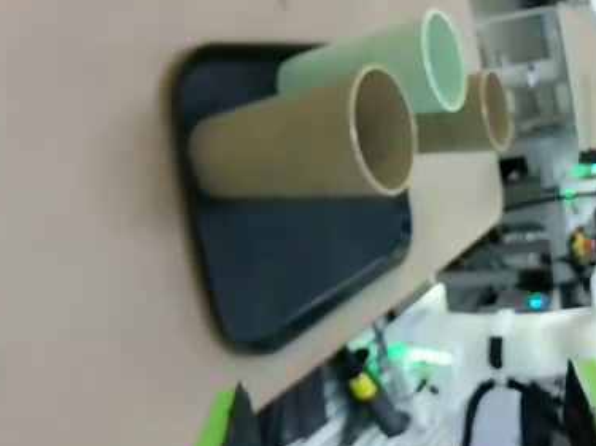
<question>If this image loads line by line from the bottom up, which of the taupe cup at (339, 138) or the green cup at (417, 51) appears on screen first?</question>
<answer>The taupe cup.</answer>
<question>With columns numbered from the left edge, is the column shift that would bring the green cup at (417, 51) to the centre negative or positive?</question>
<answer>Negative.</answer>
